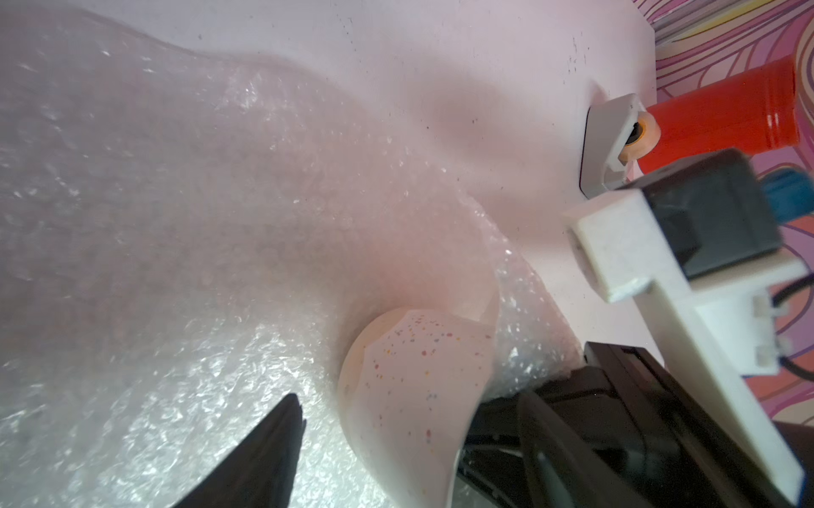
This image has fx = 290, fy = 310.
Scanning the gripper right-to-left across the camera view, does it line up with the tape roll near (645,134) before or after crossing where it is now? before
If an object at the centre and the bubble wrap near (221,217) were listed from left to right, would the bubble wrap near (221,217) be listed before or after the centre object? before
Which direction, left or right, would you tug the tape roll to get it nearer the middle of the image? left
